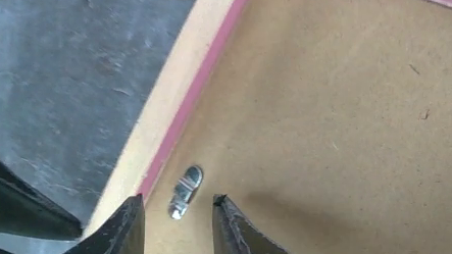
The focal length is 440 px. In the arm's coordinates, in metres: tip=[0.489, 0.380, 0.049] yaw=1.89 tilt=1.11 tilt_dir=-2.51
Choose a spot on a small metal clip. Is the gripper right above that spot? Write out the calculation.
Small metal clip: at (189, 182)
Spot straight below the gripper: (206, 206)
Error right in the picture: about -0.007 m
Error up in the picture: about 0.009 m
Picture right, in the arm's axes = (cos(yaw), sin(yaw)) = (cos(1.89), sin(1.89)) = (-0.314, 0.949)
Picture up, in the arm's axes = (-sin(yaw), cos(yaw)) = (-0.949, -0.314)
Move = error right * picture right + error up * picture up = -0.007 * (-0.314, 0.949) + 0.009 * (-0.949, -0.314) = (-0.006, -0.009) m
New position = tip + move = (0.489, 0.380) + (-0.006, -0.009) = (0.483, 0.371) m
Distance to move = sqrt((-0.006)^2 + (-0.009)^2) = 0.011 m
Lined up (within 0.02 m)? 0.011 < 0.02, so yes
